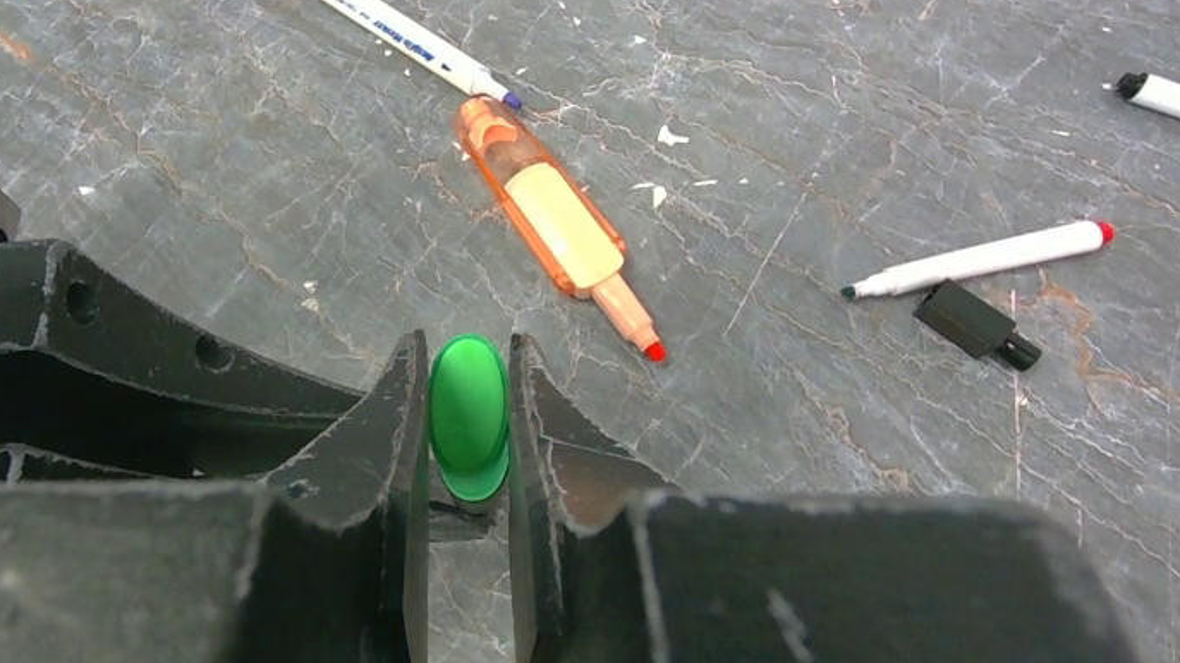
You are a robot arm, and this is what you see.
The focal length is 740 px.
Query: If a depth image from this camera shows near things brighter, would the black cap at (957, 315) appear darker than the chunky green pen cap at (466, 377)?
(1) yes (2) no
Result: 1
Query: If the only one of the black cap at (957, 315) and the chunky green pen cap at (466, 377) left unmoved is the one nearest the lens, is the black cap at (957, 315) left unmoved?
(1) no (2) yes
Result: 1
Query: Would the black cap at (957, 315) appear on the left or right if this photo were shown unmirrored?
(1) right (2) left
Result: 1
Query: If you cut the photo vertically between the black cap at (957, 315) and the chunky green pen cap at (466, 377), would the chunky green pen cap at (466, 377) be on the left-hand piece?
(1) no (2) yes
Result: 2
